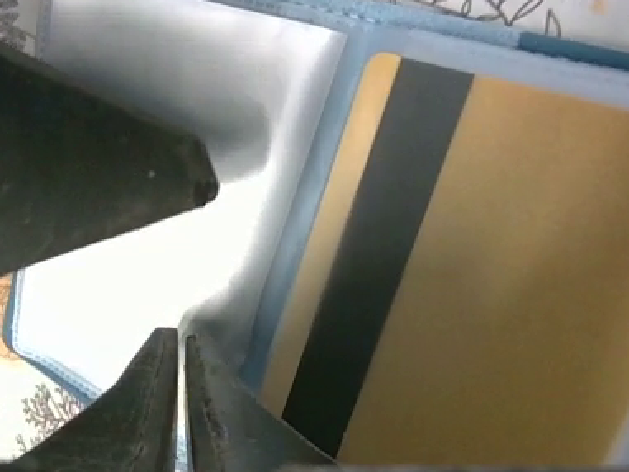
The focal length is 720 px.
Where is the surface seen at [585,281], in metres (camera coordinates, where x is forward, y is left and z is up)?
(0.103, -0.035, -0.006)

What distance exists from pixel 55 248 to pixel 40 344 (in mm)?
51

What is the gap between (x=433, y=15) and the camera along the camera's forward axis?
0.417 ft

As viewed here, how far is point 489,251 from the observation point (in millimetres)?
108

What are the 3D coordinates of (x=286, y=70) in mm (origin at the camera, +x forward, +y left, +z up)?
(134, 6, 31)

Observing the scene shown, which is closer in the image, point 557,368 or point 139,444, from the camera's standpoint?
point 139,444

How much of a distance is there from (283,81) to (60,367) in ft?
0.29

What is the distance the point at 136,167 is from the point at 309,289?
0.04 metres

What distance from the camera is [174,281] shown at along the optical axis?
0.484 feet

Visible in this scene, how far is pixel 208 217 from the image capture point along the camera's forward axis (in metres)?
0.14

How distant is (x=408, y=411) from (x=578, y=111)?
5.0cm

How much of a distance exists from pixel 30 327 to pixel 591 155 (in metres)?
0.13

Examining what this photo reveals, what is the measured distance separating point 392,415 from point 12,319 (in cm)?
11.0

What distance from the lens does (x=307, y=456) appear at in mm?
84

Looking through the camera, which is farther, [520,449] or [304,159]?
[304,159]

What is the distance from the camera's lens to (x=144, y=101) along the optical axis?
150mm

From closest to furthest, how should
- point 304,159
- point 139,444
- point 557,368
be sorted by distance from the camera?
1. point 139,444
2. point 557,368
3. point 304,159

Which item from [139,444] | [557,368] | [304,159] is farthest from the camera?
[304,159]

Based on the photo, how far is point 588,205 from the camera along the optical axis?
10.2 cm

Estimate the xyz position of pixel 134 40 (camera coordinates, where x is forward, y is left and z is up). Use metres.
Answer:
(0.151, 0.039, 0.042)

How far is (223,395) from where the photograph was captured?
10.3 cm

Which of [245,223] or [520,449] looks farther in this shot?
[245,223]

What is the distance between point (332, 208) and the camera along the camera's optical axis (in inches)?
4.76
